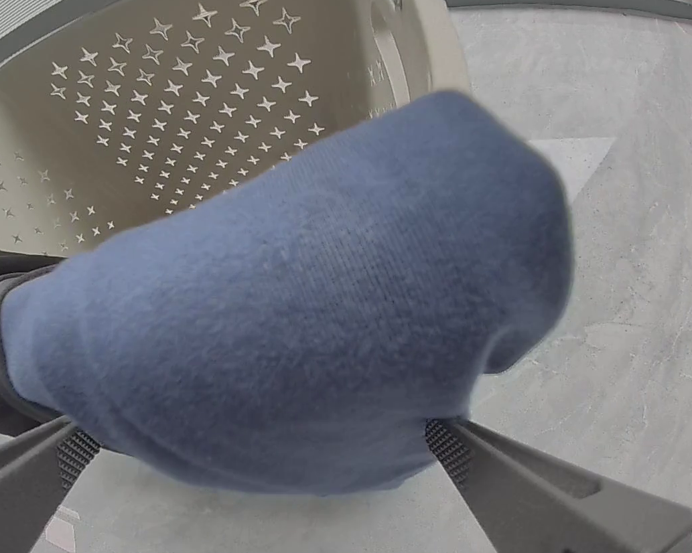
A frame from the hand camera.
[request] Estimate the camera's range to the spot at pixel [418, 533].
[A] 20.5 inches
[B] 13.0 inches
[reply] [B] 13.0 inches
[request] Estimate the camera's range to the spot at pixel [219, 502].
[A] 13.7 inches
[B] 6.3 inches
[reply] [A] 13.7 inches
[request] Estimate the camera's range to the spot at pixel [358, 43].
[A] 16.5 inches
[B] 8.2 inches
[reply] [B] 8.2 inches
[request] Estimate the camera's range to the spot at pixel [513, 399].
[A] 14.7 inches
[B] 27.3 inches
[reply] [A] 14.7 inches
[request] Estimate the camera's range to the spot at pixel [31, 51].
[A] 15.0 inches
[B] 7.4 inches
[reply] [B] 7.4 inches
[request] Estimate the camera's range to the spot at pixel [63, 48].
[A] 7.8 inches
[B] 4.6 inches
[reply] [A] 7.8 inches
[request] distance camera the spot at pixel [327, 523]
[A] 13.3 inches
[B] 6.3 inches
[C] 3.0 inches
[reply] [A] 13.3 inches
